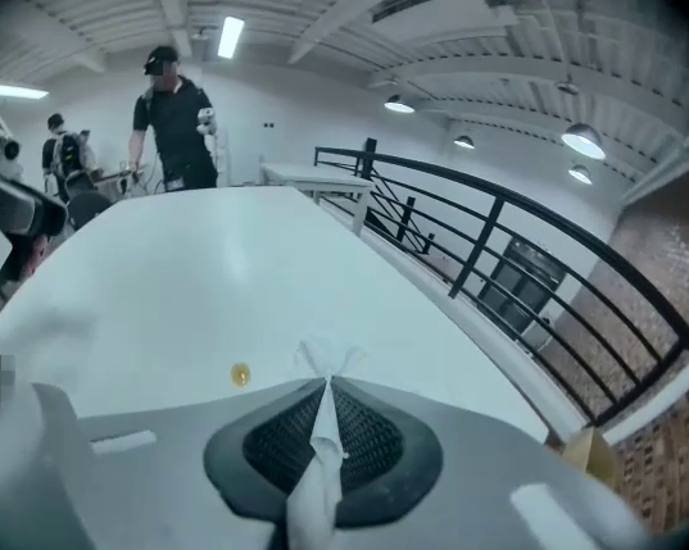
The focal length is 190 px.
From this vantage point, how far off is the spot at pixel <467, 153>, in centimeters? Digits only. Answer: 402
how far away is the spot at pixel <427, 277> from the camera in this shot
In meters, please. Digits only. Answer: 1.51
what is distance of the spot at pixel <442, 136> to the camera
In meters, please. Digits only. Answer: 4.48
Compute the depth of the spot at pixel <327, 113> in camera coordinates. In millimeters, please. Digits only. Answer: 3192
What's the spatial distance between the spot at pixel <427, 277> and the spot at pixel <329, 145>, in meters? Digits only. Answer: 3.57
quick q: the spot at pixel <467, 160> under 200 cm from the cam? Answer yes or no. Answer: no
